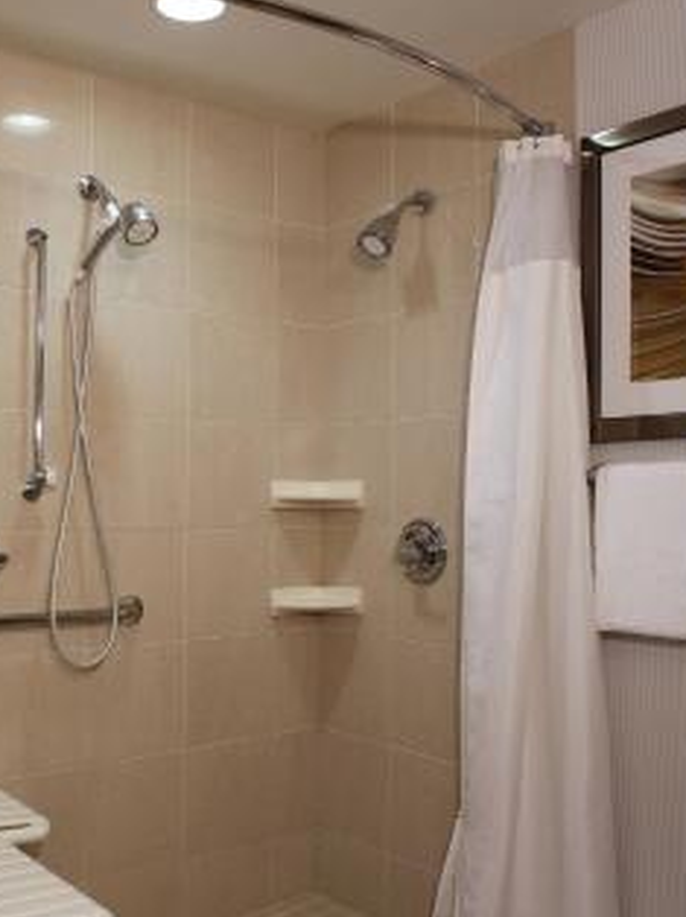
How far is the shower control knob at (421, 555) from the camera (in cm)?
228.7
